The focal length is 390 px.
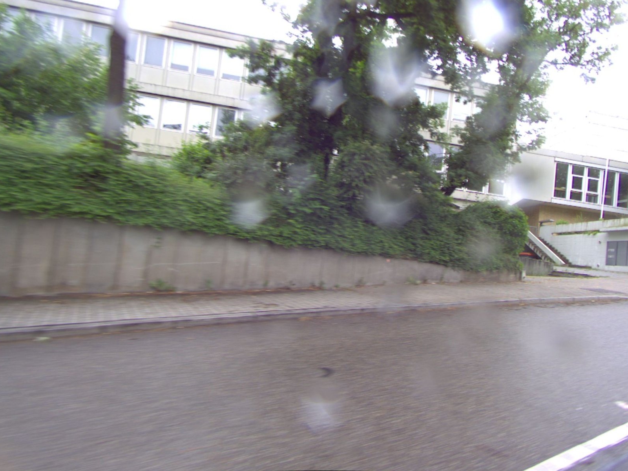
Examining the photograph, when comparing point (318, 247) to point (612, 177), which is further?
point (612, 177)

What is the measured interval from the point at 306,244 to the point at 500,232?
8.58 meters

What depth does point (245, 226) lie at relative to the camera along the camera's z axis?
27.7ft

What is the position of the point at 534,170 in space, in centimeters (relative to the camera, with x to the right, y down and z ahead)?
(1832, -521, 3154)

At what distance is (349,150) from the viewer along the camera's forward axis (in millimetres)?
10122

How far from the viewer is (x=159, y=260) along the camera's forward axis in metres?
7.62

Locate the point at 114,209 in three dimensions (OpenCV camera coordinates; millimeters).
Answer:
(-3696, -456, 7300)

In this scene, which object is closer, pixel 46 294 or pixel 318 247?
pixel 46 294

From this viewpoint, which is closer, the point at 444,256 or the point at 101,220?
the point at 101,220

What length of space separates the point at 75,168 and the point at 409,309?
686 centimetres

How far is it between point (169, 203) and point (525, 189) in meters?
31.2

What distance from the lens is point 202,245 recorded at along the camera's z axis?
802 cm

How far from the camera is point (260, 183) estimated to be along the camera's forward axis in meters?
8.95

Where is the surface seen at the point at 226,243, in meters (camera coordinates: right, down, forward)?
(-1.85, 0.17, 8.27)

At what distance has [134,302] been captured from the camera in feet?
22.1

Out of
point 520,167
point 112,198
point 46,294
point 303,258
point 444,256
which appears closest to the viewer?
point 46,294

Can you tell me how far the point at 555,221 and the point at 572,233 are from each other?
1888 mm

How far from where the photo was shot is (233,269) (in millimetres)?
8347

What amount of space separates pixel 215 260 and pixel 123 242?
1754mm

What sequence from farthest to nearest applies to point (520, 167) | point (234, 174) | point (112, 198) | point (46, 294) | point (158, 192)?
point (520, 167)
point (234, 174)
point (158, 192)
point (112, 198)
point (46, 294)

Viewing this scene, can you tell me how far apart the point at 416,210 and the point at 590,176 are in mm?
28339

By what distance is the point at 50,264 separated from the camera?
268 inches

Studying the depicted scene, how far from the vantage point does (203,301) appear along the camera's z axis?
6919 mm
